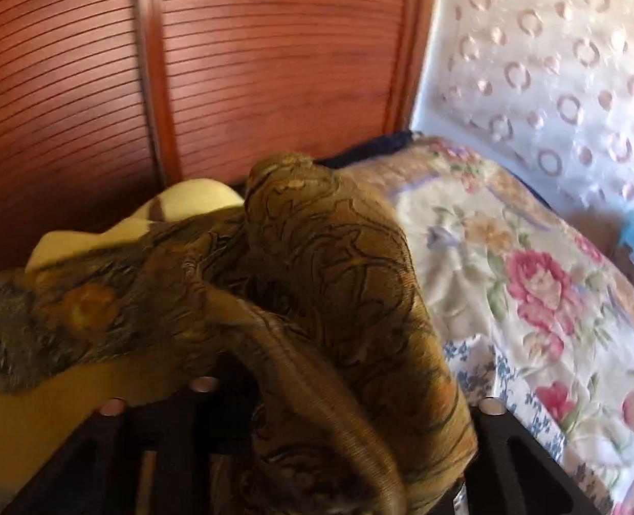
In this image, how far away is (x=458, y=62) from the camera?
4.619 feet

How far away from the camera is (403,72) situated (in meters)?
0.807

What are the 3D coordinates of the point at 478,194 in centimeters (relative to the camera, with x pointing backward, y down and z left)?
(-83.8, -18.0, -48.2)

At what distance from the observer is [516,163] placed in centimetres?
142.3

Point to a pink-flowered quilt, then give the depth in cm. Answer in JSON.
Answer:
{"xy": [541, 294], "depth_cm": 62.4}

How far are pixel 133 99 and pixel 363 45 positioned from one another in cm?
56.4

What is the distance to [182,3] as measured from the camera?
37.1cm

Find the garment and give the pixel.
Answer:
[321,263]

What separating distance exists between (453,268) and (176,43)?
2.322 ft

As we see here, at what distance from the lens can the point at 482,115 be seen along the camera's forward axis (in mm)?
1470

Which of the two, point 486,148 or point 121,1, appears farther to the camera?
point 486,148

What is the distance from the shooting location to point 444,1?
1.236 metres

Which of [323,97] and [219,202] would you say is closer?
[219,202]

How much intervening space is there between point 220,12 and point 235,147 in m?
0.303

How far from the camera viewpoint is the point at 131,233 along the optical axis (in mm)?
310

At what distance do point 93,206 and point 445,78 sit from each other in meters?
1.846

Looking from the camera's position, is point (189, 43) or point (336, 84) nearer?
point (189, 43)

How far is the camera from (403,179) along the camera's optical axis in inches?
31.37

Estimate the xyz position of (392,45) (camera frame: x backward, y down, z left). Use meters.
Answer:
(-0.721, -0.586, -0.218)
